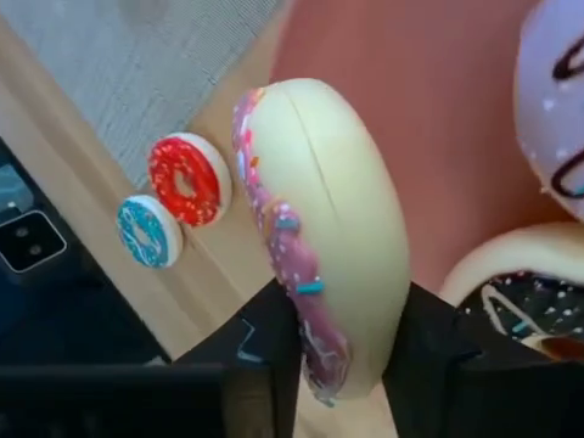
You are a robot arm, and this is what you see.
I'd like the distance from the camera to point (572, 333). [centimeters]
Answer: Approx. 10.1 cm.
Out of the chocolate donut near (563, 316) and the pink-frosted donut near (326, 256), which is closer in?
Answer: The pink-frosted donut.
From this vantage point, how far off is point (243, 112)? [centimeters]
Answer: Approx. 8.7 cm.
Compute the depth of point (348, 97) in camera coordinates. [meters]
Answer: Approx. 0.146 m.
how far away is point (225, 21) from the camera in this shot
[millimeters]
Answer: Approx. 165 mm.
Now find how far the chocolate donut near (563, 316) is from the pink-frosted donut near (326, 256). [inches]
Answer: Approx. 2.8 in.
